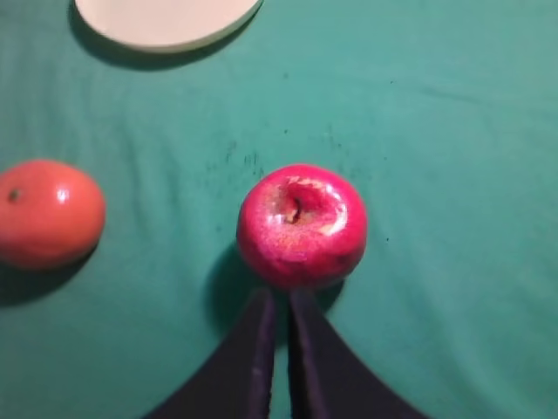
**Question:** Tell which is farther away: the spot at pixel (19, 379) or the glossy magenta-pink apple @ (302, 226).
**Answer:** spot at pixel (19, 379)

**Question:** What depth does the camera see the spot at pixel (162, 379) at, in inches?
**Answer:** 10.7

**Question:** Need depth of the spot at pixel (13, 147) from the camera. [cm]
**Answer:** 35.5

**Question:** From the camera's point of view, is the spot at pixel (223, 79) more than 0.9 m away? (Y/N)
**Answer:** N

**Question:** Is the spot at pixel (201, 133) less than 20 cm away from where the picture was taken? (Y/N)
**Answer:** N

